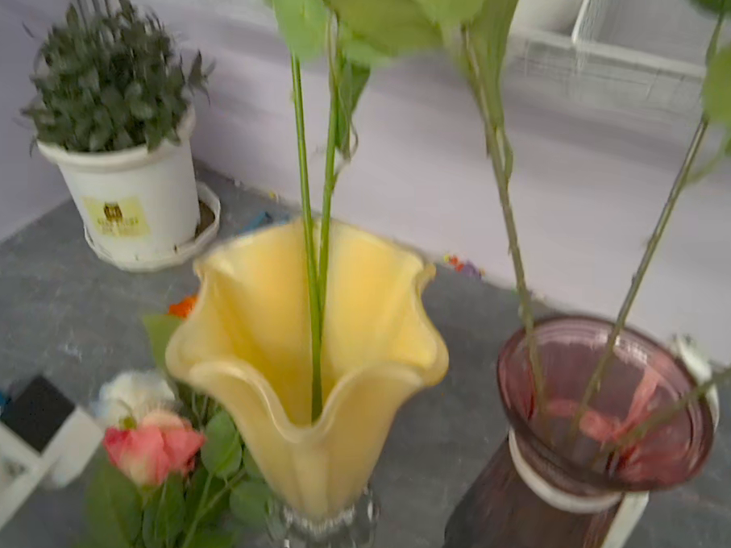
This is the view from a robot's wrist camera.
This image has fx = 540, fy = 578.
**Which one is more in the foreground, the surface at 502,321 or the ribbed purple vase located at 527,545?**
the ribbed purple vase located at 527,545

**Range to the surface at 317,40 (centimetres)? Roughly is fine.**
29 cm

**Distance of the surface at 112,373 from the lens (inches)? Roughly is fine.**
21 in

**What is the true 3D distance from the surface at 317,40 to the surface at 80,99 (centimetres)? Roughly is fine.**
37 cm

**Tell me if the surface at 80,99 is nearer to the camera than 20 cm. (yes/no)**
no

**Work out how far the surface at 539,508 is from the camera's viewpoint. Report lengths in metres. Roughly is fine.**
0.29 m

